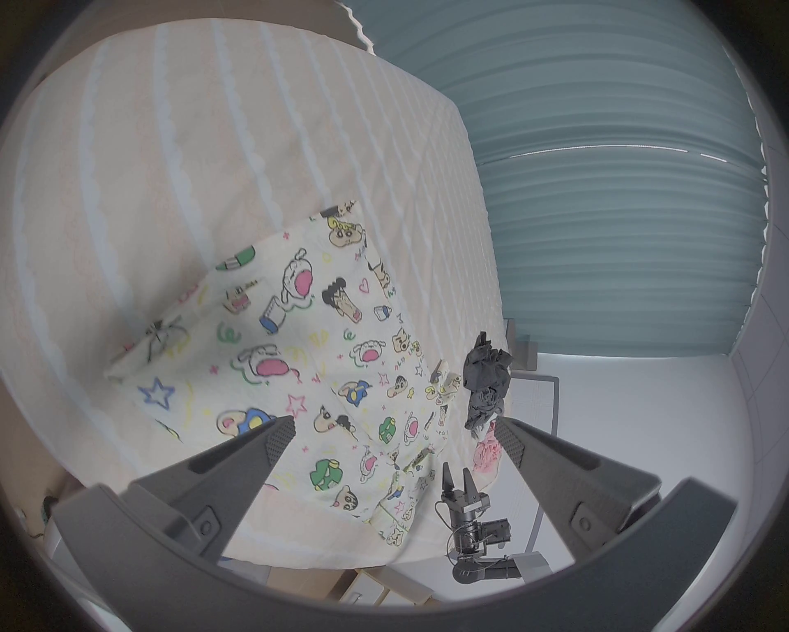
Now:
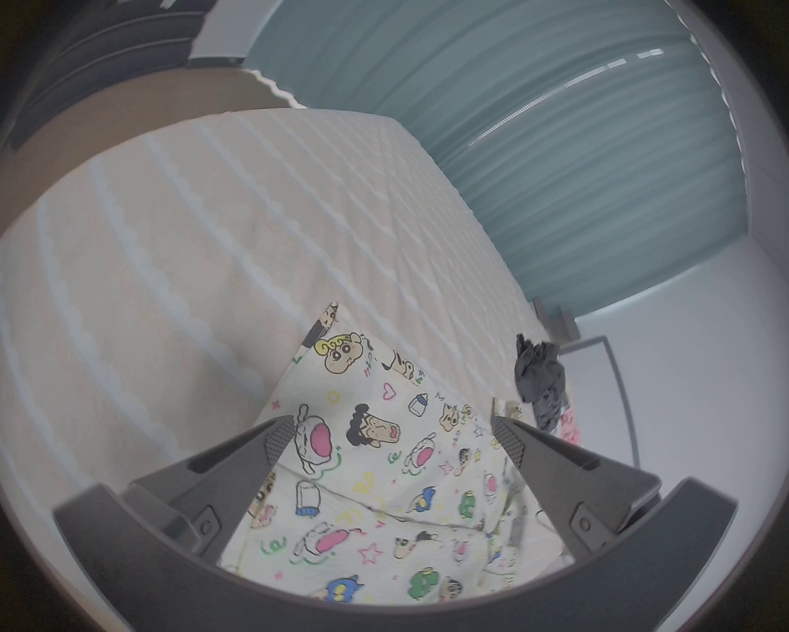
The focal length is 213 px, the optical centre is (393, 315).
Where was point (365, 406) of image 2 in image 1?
[344, 282]
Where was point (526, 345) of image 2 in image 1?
[485, 342]
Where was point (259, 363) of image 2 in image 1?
[286, 206]
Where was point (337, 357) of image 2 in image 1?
[339, 235]
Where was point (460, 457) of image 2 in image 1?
[397, 380]
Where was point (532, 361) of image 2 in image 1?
[485, 359]
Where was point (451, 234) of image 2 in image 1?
[460, 217]
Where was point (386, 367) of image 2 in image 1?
[370, 267]
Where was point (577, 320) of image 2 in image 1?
[539, 354]
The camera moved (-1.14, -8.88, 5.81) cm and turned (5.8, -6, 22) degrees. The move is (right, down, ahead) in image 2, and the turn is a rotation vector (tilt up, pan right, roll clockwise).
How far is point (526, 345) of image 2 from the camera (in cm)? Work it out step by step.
Same point in image 1: (485, 342)
Lens distortion: too large to triangulate
Depth: about 72.6 cm
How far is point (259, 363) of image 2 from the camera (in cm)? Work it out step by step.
Same point in image 1: (286, 206)
Lens distortion: too large to triangulate
Depth: about 16.0 cm
